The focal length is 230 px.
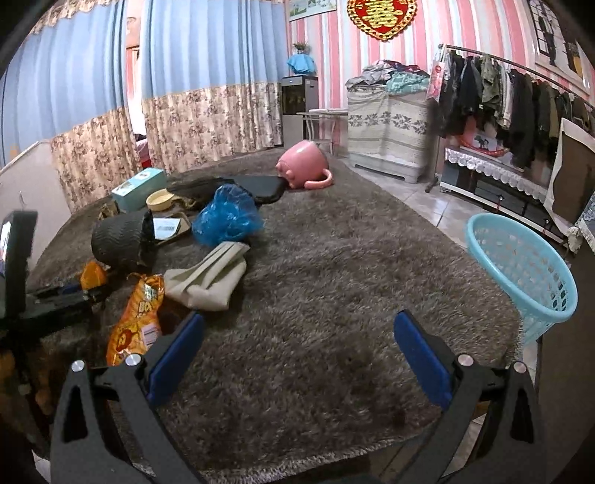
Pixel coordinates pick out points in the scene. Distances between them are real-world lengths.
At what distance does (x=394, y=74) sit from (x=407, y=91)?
27.9cm

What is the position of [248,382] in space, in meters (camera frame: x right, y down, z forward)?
(-0.034, 0.094, 0.135)

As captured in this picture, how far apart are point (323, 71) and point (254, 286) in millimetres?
3027

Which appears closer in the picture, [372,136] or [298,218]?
[298,218]

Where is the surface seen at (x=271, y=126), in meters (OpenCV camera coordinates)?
(-0.364, -1.566, 2.760)

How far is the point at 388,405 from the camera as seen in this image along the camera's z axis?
116 mm

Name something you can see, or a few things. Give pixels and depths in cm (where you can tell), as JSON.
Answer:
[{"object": "light blue basket", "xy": [527, 268]}, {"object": "beige cloth", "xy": [208, 275], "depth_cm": 18.9}]

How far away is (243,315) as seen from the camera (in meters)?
0.182

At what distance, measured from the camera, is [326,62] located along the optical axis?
2159 mm

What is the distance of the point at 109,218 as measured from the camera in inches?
8.22

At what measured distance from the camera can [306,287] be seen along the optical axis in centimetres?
20.7

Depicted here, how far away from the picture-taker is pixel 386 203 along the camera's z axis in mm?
338

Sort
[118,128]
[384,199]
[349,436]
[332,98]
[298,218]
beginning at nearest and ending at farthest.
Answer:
[349,436] → [298,218] → [384,199] → [118,128] → [332,98]

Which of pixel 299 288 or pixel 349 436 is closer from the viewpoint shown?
pixel 349 436

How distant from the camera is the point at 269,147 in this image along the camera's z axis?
290.4cm

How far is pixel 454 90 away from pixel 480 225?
1572mm

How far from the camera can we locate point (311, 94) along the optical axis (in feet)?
7.840

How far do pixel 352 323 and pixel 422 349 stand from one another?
0.329 ft
